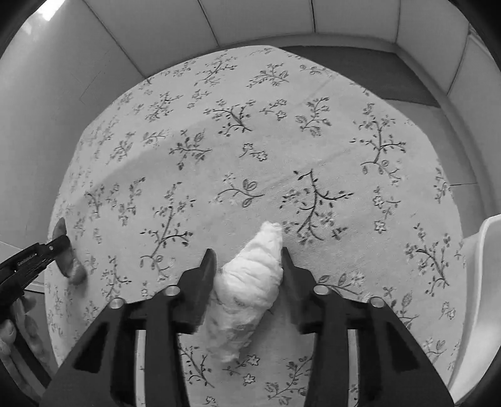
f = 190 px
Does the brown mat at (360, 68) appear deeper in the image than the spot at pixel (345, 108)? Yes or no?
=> Yes.
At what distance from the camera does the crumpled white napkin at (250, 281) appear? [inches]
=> 3.8 in.
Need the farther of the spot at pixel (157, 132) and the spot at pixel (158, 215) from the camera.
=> The spot at pixel (157, 132).
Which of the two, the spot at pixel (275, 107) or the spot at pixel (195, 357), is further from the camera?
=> The spot at pixel (275, 107).
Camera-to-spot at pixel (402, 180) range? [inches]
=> 4.5 in.
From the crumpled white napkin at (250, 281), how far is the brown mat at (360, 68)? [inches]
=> 31.3 in.
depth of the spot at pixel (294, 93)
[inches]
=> 6.5 in.
